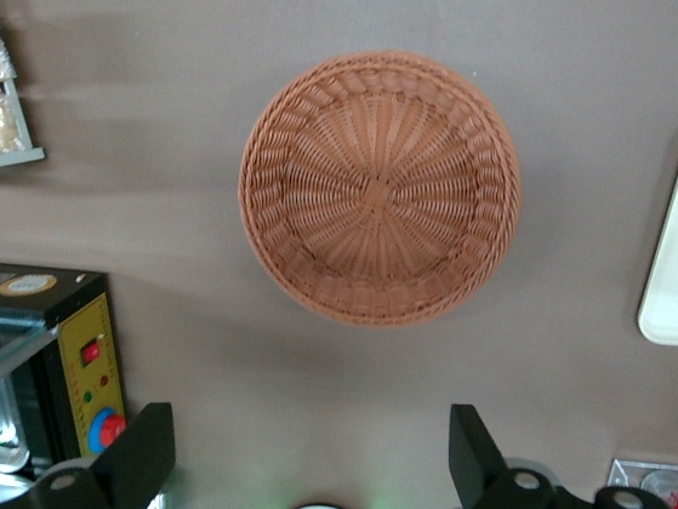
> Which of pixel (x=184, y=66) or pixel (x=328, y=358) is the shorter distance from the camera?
That would be pixel (x=184, y=66).
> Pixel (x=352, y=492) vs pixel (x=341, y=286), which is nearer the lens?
Pixel (x=341, y=286) is closer to the camera.
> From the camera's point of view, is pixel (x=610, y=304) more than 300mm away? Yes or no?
yes
